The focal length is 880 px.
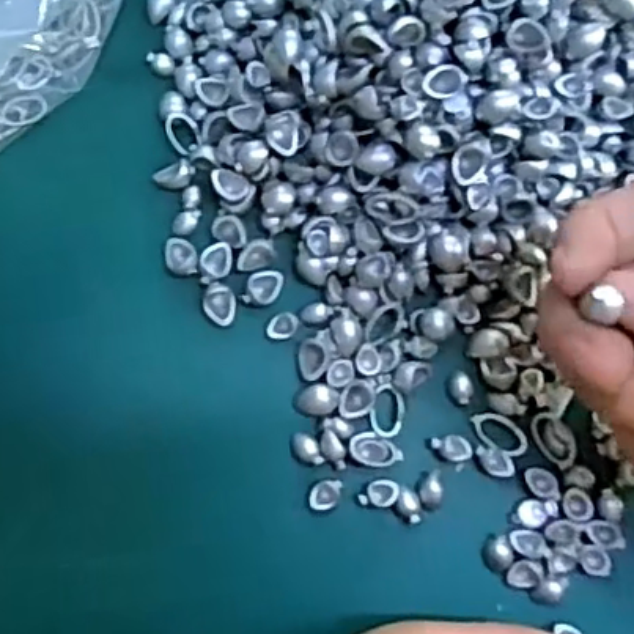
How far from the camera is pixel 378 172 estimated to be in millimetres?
273

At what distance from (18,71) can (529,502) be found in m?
0.205

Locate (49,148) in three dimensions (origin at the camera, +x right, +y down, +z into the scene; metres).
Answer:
(-0.089, -0.056, 0.280)

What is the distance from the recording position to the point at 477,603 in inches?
10.83

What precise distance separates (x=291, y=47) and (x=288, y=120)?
0.88 inches

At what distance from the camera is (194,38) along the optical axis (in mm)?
286

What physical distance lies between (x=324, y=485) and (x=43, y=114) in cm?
14.8

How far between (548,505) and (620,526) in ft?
0.066

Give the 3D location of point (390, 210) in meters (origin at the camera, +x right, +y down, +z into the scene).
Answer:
(0.022, -0.034, 0.277)

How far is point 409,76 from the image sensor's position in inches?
10.44

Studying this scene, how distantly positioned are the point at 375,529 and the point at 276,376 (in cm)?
5.2

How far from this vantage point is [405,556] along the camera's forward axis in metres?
0.274

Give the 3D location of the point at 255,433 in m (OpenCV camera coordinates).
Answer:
(-0.020, 0.035, 0.274)

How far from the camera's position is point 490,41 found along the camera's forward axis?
0.269 metres

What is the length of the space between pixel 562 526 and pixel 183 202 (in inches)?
5.82

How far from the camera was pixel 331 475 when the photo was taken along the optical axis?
273mm

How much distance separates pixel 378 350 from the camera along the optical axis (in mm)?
280

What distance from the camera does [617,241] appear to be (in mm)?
235
